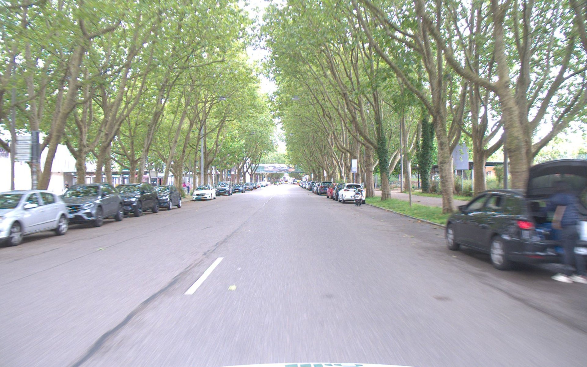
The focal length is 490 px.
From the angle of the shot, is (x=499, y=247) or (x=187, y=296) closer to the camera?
(x=187, y=296)

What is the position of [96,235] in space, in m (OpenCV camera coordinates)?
(-6.28, 1.62, 15.34)

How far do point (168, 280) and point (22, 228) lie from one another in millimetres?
8045

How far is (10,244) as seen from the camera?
42.9ft

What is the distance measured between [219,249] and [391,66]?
1312cm

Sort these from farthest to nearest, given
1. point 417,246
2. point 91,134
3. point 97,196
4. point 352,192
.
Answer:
point 91,134 > point 352,192 > point 97,196 > point 417,246

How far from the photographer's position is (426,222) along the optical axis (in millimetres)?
20060

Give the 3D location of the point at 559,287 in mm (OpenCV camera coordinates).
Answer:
(3961, 1545, 7495)

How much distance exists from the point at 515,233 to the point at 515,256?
40 centimetres

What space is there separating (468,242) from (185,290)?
6.67 m

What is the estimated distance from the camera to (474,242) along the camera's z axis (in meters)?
10.5

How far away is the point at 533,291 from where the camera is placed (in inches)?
282

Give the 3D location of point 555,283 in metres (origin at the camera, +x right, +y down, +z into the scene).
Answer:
(4.09, 1.56, 7.87)

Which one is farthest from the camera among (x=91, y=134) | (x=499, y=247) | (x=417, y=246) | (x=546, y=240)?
(x=91, y=134)

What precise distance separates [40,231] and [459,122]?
36.2m

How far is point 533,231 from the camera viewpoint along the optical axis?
844 centimetres

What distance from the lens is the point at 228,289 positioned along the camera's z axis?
22.9ft

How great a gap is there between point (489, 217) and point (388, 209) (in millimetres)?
18831

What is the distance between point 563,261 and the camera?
833 cm

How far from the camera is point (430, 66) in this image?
22.6m

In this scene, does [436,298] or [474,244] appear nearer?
[436,298]

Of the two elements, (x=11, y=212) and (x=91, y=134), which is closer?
(x=11, y=212)

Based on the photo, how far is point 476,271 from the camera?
876cm
